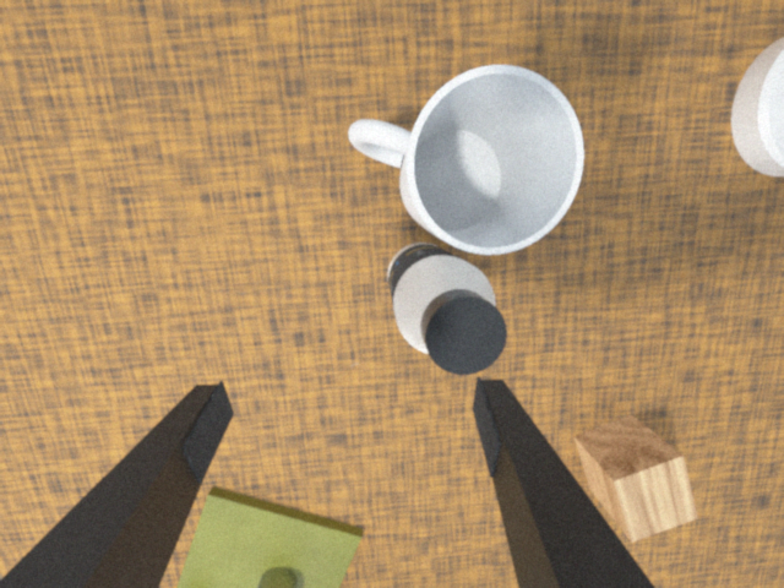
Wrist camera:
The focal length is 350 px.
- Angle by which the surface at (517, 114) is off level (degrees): 88
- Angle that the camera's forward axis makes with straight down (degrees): 13
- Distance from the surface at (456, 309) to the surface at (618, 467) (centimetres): 21.4
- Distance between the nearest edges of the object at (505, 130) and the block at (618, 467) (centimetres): 18.6
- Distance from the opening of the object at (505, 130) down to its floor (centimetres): 8.4
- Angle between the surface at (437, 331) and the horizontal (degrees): 0
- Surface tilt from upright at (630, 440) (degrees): 0
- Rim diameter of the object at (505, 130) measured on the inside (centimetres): 7.1
